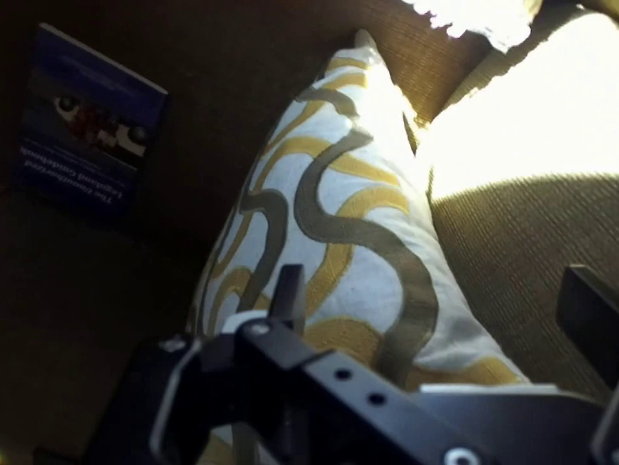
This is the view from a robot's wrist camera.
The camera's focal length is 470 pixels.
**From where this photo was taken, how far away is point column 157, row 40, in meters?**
0.573 m

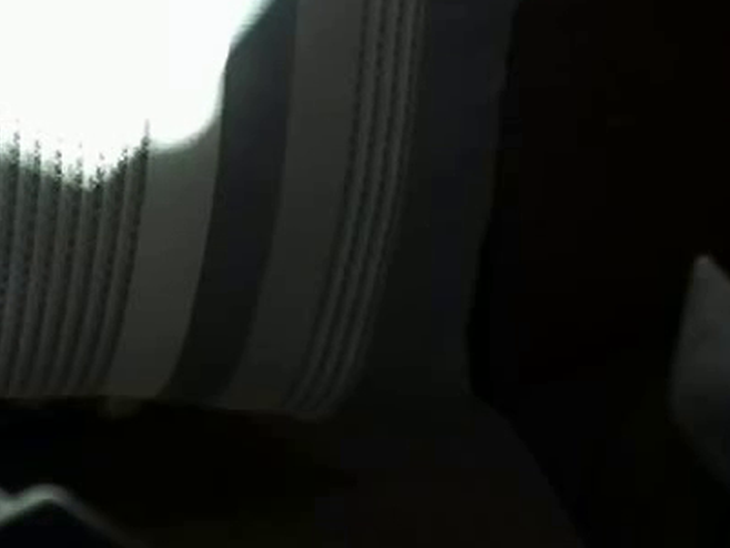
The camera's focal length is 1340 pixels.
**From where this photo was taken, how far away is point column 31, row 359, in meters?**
0.471 m

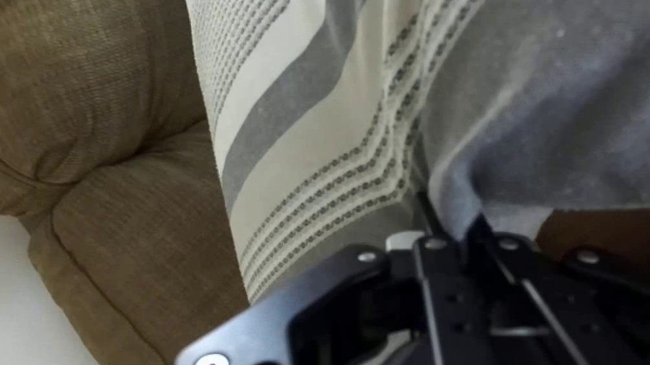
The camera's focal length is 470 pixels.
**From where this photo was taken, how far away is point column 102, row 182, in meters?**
0.498 m

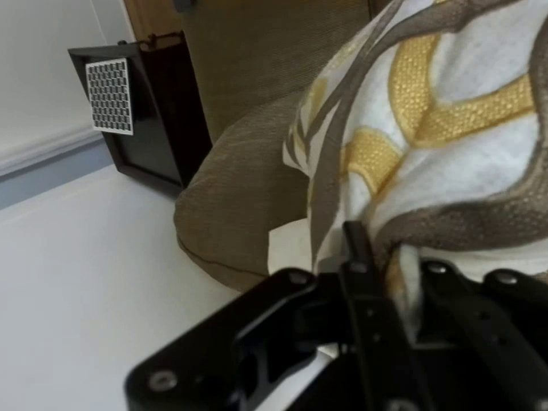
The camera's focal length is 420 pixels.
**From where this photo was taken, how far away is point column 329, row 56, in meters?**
0.768 m

